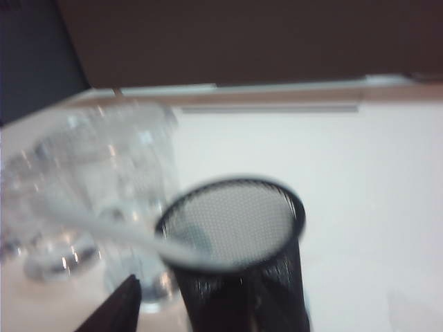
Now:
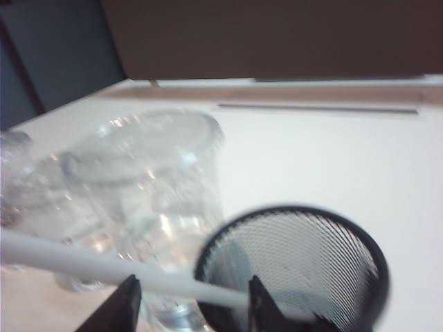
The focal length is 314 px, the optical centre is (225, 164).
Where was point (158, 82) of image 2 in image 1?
[122, 90]
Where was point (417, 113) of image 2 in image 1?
[357, 108]
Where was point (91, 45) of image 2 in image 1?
[51, 58]
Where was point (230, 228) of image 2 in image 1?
[186, 198]
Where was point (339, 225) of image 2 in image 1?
[273, 187]
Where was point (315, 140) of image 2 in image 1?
[270, 136]
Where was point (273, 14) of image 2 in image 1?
[229, 24]
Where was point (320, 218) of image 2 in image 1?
[259, 184]
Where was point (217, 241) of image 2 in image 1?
[174, 208]
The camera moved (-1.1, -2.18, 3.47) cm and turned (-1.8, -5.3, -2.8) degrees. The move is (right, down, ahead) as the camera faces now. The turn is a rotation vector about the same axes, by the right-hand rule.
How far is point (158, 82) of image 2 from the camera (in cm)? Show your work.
In image 1: (122, 90)
Lens distortion: small
Without the rotation = (122, 90) rotated by (1.8, 5.3, 2.8) degrees = (156, 77)
Shift in y = 77 - 82 = -5 px, too small to triangulate
Depth by eye ≈ 93.1 cm
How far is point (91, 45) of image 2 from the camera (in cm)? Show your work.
In image 1: (51, 58)
Lens distortion: small
Without the rotation = (51, 58) rotated by (1.8, 5.3, 2.8) degrees = (91, 44)
Shift in y = 44 - 45 = -1 px, too small to triangulate
Depth by eye ≈ 292.1 cm
